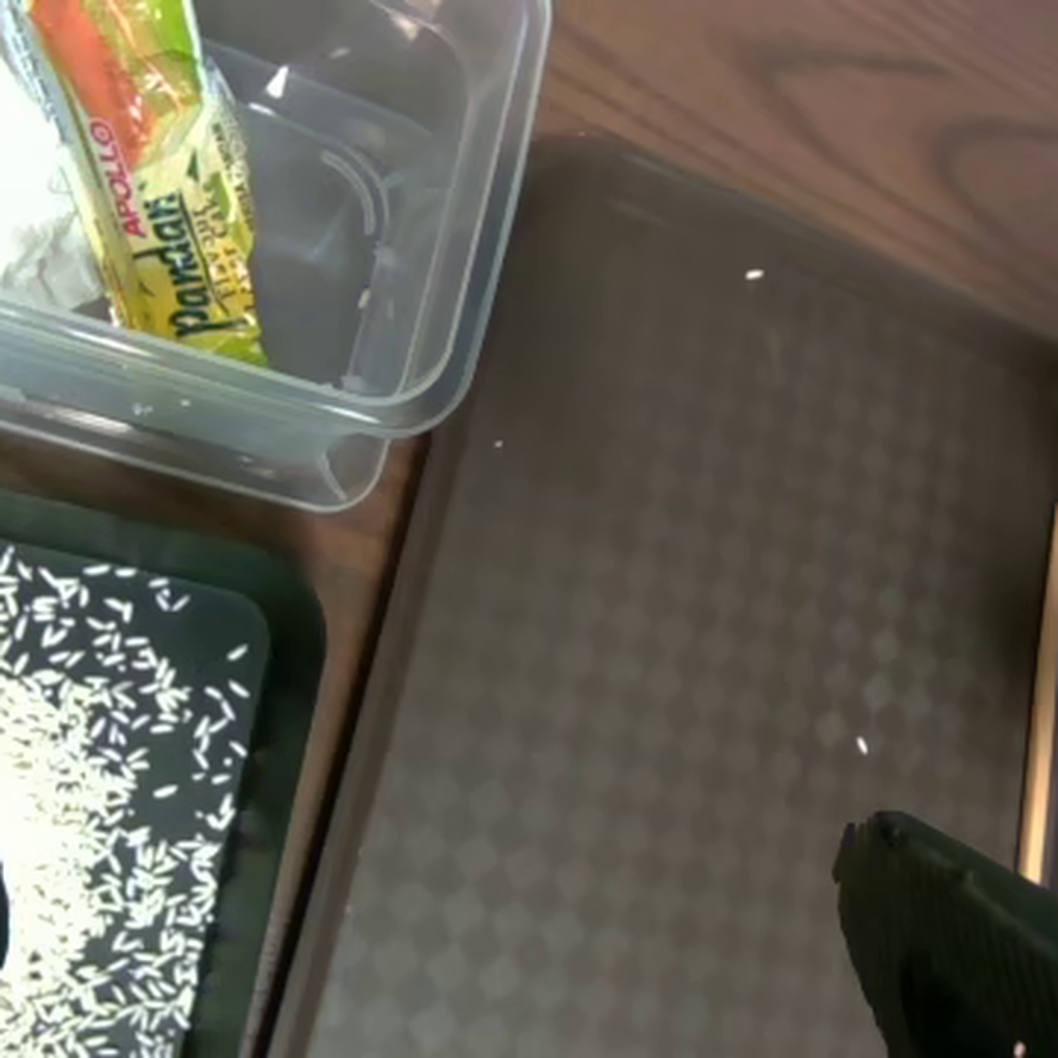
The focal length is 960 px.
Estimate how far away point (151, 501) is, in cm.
29.4
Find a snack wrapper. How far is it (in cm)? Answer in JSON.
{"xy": [104, 57], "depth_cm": 25.6}
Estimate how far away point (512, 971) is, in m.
0.305
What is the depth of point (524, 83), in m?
0.239
